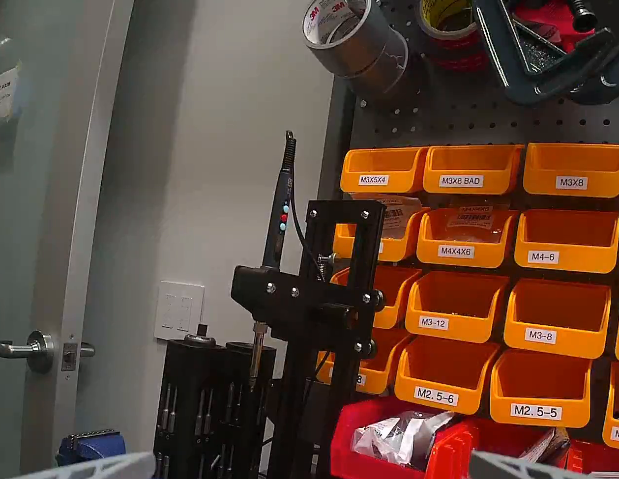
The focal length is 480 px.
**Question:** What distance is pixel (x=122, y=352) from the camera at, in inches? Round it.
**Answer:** 39 inches.

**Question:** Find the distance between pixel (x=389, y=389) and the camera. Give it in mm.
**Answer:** 509 millimeters.

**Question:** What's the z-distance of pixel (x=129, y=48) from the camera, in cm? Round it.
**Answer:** 116 centimeters.

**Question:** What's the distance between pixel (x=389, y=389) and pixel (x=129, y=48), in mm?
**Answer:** 1043 millimeters.

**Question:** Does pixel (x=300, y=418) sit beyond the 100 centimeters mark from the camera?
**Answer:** No.

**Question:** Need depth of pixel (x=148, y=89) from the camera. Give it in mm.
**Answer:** 1097 millimeters.

